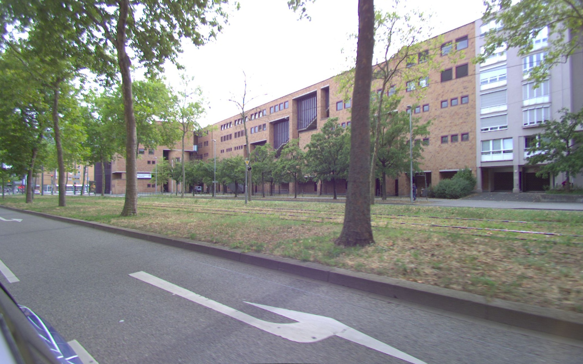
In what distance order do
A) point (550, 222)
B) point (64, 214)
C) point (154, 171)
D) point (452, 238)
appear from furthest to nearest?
point (154, 171)
point (64, 214)
point (550, 222)
point (452, 238)

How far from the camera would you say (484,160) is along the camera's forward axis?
34937 mm

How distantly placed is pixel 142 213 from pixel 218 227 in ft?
25.1

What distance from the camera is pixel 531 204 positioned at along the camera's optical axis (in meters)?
25.2

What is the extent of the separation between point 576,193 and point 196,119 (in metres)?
35.1

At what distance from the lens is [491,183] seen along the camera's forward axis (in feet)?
123

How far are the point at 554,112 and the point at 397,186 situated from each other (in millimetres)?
20866

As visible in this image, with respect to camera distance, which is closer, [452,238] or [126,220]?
[452,238]

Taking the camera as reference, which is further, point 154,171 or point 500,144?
point 154,171

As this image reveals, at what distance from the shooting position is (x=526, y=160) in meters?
31.8

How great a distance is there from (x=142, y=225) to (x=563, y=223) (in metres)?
14.0

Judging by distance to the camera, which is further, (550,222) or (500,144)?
(500,144)

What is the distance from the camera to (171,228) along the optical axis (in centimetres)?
955

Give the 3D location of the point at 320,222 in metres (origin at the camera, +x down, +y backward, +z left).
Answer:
(1.54, -11.64, -1.29)

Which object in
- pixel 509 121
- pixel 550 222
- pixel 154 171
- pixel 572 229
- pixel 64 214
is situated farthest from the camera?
pixel 154 171

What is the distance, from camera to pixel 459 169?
36884 mm

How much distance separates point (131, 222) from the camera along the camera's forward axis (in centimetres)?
1132

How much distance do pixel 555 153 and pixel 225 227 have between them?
101ft

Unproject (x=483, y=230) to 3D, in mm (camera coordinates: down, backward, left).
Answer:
(1406, -8935, -5797)

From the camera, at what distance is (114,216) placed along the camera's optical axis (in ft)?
45.5

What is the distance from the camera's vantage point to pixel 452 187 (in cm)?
3322

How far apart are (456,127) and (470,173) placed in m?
6.40

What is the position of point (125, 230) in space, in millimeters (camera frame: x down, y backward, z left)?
(1515, -9458, 5035)
